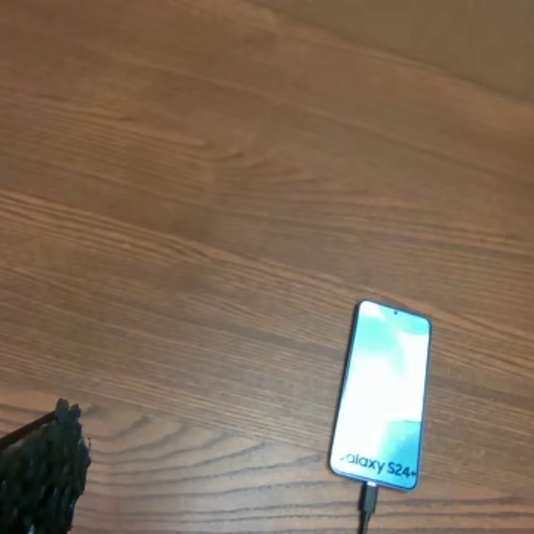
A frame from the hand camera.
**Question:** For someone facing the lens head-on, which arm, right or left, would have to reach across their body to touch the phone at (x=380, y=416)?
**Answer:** Right

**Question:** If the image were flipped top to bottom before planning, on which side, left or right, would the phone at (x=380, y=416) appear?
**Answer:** Right

